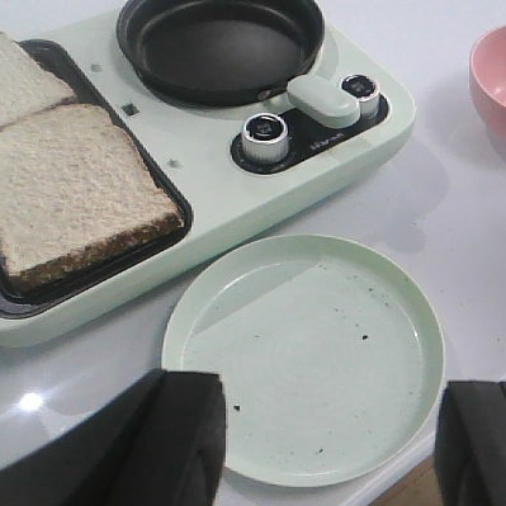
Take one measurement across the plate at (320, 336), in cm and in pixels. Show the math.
Physical size ≈ 18.0 cm
Opposite edges: (241, 247), (378, 465)
Apparent size = √((378 − 241)² + (465 − 247)²) = 257 px
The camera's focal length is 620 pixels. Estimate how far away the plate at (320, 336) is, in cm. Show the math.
Depth = focal length × physical size / apparent size = 620 × 18.0 / 257 = 43.4 cm
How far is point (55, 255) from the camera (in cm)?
37.9
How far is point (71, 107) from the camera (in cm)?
45.0
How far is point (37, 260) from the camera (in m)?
0.38
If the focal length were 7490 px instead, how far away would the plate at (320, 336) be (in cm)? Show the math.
Depth = focal length × physical size / apparent size = 7490 × 18.0 / 257 = 524.6 cm
